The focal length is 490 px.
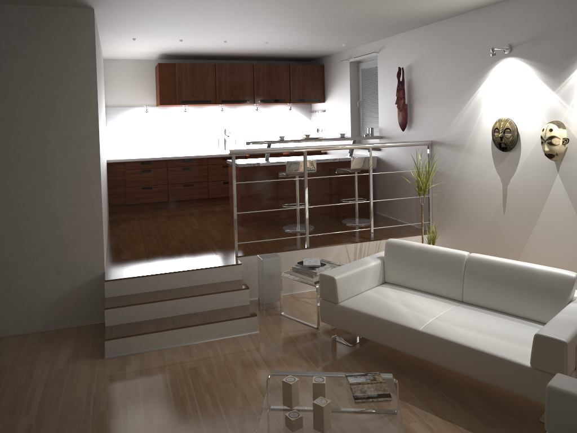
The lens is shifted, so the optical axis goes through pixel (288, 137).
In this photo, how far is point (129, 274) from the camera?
4.35 meters

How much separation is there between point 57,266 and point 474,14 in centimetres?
453

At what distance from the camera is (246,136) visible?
8555 millimetres

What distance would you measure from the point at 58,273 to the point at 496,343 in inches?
139

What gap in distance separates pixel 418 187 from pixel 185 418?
291 centimetres

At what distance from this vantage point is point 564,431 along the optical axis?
213 centimetres

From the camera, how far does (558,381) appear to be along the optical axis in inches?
87.3

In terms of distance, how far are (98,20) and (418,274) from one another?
3766mm

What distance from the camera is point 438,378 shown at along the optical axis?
3355 millimetres

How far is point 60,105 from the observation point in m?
4.28

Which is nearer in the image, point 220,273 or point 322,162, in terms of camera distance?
point 220,273

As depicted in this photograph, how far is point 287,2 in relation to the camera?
430 centimetres

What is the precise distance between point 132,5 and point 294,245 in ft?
9.30

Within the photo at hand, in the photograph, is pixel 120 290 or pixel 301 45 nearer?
pixel 120 290

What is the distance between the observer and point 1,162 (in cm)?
415

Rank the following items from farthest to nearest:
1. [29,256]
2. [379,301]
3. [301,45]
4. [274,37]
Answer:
[301,45]
[274,37]
[29,256]
[379,301]

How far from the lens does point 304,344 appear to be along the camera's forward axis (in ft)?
12.8

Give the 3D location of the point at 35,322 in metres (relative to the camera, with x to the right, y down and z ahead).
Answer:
(-2.19, 1.60, 4.27)

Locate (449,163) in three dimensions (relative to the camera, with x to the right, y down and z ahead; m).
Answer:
(1.73, 0.27, 5.28)

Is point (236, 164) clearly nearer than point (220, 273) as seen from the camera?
No

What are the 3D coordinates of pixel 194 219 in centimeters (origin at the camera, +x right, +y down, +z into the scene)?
(-129, 111, 674)

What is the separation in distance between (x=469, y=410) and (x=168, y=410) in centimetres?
185

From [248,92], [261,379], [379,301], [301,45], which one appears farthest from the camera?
[248,92]
